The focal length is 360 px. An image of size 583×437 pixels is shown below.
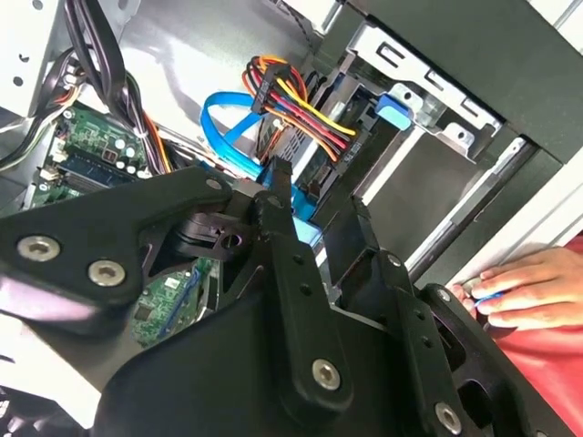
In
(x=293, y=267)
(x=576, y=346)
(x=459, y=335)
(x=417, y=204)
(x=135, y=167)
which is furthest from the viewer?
(x=576, y=346)

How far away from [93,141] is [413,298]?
0.293 meters

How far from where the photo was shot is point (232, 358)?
2.71 inches

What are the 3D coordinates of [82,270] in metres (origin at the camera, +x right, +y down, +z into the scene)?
(-0.038, 0.010, 0.065)

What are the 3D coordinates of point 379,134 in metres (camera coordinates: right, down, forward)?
(0.044, -0.040, 0.178)

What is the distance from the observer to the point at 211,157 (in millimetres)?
274

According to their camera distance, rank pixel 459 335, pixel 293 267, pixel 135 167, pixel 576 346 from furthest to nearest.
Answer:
1. pixel 576 346
2. pixel 135 167
3. pixel 459 335
4. pixel 293 267

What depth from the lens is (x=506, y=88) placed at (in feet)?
0.497

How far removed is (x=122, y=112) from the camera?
0.770 feet

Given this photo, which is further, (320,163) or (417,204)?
(417,204)

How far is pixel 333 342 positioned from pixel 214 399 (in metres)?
0.025

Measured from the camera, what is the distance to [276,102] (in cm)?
17.0

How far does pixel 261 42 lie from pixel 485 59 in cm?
19.5

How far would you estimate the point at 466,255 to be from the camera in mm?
195

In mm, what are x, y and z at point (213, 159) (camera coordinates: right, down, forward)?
(-58, -43, 275)

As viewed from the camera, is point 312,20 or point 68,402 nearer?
point 68,402

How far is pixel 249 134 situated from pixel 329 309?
0.845ft

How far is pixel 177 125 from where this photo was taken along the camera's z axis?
1.038 ft

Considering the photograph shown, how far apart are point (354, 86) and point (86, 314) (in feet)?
0.505

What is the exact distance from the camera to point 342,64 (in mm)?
203

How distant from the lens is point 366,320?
0.095 meters

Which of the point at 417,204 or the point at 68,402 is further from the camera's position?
the point at 417,204

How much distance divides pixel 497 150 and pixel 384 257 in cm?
9.6
